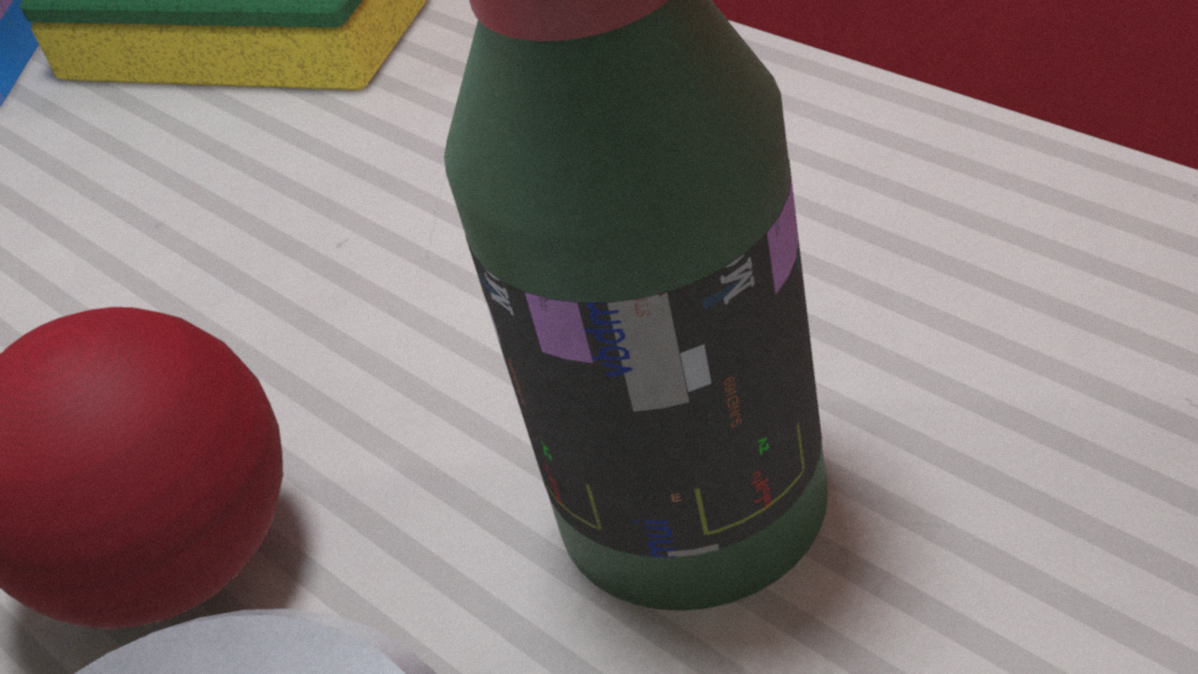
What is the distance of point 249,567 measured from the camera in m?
0.28

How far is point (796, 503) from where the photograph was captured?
0.24 meters

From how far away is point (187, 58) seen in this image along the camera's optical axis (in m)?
0.40

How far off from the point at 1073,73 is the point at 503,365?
0.28 metres

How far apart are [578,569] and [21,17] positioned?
27.8 centimetres

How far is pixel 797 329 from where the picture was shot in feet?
0.74

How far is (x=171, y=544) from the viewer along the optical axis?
239mm

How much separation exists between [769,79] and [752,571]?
85 mm

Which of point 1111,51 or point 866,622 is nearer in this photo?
point 866,622

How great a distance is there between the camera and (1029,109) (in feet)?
1.68

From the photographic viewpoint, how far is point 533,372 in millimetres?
221

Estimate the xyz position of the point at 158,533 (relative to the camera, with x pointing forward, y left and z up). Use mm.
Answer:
(237, 72, -32)

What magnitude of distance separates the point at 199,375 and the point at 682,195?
9.8cm

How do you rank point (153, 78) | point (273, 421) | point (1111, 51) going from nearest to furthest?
point (273, 421), point (153, 78), point (1111, 51)

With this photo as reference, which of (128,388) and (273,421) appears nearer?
(128,388)

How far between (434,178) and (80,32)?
0.12m

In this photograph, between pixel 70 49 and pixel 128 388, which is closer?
pixel 128 388

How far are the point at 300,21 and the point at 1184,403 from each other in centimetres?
23.6

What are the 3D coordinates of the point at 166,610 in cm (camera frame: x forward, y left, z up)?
(25.0, 7.4, -4.7)

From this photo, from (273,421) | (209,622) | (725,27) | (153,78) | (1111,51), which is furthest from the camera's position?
(1111,51)

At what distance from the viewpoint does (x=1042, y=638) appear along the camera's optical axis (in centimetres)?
23.4

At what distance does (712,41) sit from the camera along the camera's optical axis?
195mm

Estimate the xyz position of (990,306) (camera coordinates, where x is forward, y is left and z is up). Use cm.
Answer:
(29.0, -7.8, 0.6)
